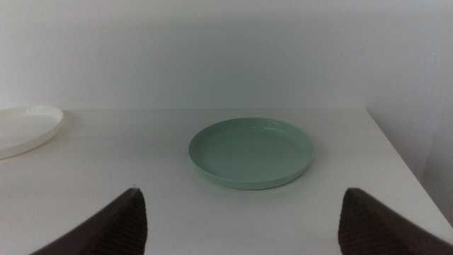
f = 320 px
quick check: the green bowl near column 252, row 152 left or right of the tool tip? Measured against the claw, the green bowl lies right.
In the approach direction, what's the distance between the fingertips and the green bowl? Moving straight along its axis, the tool tip reaches the level of the green bowl after 35.4 cm.
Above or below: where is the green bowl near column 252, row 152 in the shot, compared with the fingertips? In the shot, the green bowl near column 252, row 152 is above the fingertips.
